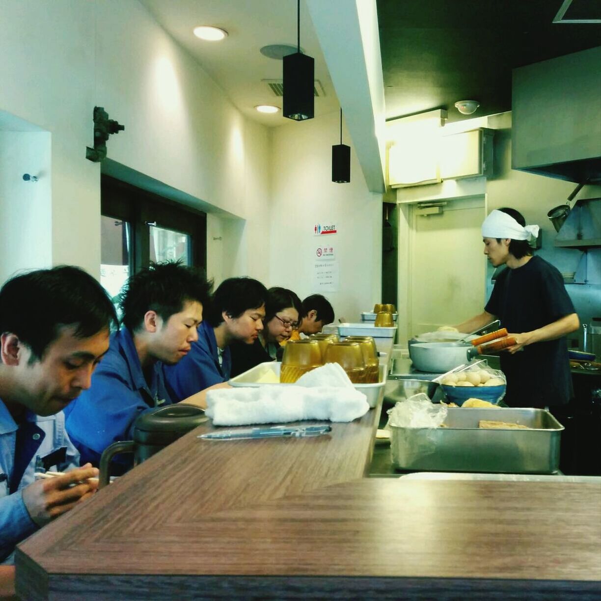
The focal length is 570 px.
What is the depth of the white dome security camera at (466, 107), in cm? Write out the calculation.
Endpoints: (454, 106), (479, 106)
Physical size ≈ 19.3 cm
Size in the image = 479 − 454 = 25 px
Distance = focal length × physical size ÷ size in the image = 570 × 19.3 ÷ 25 = 440.0 cm
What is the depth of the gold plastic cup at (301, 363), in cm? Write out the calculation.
Endpoints: (290, 340), (290, 383)
Physical size ≈ 9.9 cm
Size in the image = 383 − 340 = 43 px
Distance = focal length × physical size ÷ size in the image = 570 × 9.9 ÷ 43 = 131.2 cm
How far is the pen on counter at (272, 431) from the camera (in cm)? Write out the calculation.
Endpoints: (199, 435), (331, 430)
Physical size ≈ 22.6 cm
Size in the image = √((331 − 199)² + (435 − 430)²) = 132 px
Distance = focal length × physical size ÷ size in the image = 570 × 22.6 ÷ 132 = 97.6 cm
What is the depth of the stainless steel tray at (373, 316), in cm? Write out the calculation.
Endpoints: (360, 316), (398, 316)
Physical size ≈ 30.2 cm
Size in the image = 398 − 360 = 38 px
Distance = focal length × physical size ÷ size in the image = 570 × 30.2 ÷ 38 = 453.0 cm
